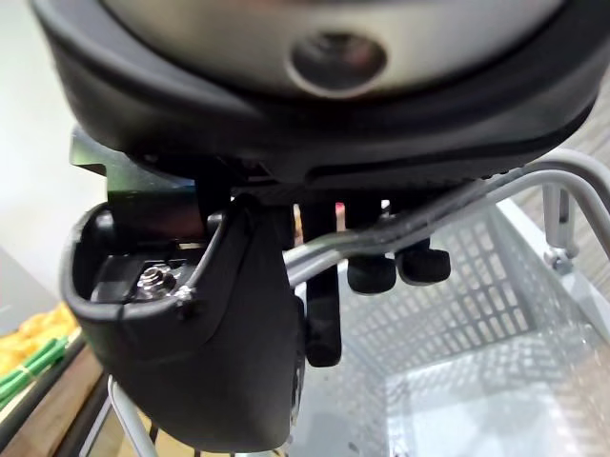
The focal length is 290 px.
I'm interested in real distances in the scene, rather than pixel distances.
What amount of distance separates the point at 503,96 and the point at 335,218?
3.15 inches

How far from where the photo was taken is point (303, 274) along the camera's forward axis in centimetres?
10.6

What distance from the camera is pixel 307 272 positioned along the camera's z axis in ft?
0.35

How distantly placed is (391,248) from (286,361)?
0.06m

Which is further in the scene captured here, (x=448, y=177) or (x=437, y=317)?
(x=437, y=317)

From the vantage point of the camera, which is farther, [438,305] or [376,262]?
[438,305]

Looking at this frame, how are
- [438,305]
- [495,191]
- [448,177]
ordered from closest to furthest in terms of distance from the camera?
[448,177]
[495,191]
[438,305]

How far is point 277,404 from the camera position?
0.239 ft

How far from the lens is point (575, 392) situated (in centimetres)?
25.6

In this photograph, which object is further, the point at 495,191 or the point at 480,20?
the point at 495,191

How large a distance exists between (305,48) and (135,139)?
1.32 inches

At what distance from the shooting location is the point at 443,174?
0.199 ft

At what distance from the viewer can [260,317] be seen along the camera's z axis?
0.06 metres

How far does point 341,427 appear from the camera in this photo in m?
0.33

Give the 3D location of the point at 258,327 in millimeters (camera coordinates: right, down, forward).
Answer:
(-11, 21, 63)

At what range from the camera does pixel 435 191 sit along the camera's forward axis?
0.324 feet

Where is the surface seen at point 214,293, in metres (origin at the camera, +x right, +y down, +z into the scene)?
(-0.017, 0.011, 0.050)

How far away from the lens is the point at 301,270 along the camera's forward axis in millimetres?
105

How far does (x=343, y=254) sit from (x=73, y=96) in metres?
0.08

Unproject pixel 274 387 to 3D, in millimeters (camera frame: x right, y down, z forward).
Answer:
(-9, 38, 71)

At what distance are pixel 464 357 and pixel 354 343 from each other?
0.14 meters

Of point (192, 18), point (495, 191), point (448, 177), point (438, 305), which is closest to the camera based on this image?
point (192, 18)

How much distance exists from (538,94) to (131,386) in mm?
84
